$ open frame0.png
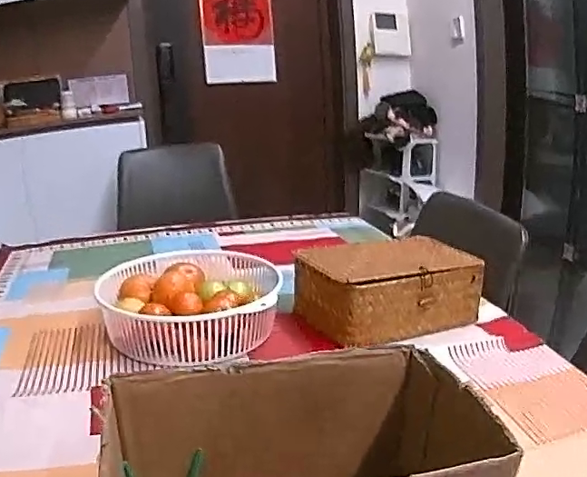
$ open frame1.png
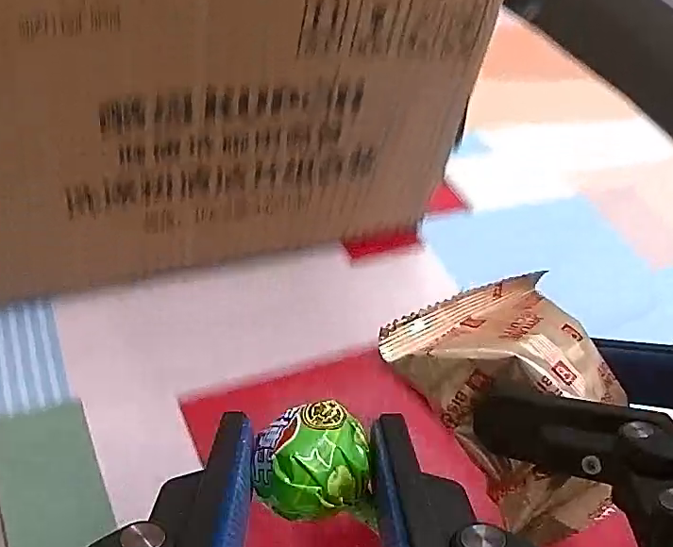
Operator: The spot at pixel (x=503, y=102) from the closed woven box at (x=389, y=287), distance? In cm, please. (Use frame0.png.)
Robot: Estimated: 161 centimeters.
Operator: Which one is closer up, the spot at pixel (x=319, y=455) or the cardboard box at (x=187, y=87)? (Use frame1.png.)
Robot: Closer: the spot at pixel (x=319, y=455)
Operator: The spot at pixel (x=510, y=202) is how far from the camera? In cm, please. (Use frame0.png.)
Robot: Approximately 212 centimeters.
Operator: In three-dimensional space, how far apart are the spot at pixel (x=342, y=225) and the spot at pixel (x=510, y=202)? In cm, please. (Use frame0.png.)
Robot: roughly 110 centimeters
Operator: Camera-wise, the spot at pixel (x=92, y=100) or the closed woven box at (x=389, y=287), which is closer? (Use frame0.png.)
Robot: It's the closed woven box at (x=389, y=287).
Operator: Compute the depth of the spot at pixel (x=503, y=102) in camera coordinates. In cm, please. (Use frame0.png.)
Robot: Roughly 203 centimeters.
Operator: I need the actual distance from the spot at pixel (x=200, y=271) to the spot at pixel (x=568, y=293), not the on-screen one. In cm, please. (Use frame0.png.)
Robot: I'd say 151 centimeters.
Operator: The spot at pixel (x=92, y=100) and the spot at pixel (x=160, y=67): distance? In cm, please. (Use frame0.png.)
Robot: My estimate is 40 centimeters.
